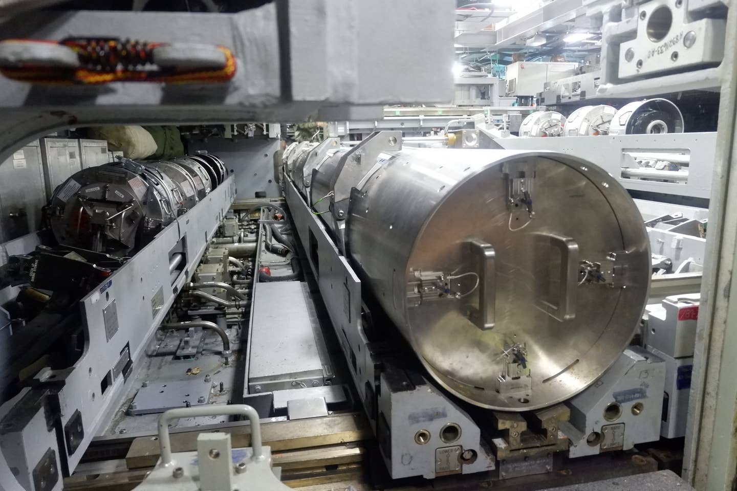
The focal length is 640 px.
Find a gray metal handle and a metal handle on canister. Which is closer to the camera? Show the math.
Gray metal handle: pixel (208, 412), depth: about 118.4 cm
Metal handle on canister: pixel (485, 283), depth: about 135.0 cm
Compare the depths: 118.4 < 135.0
Closer: gray metal handle
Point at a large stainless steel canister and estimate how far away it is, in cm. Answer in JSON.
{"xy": [502, 266], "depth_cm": 147.1}
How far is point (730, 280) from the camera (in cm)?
133.0
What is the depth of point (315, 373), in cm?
191.3
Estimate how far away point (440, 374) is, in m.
1.440
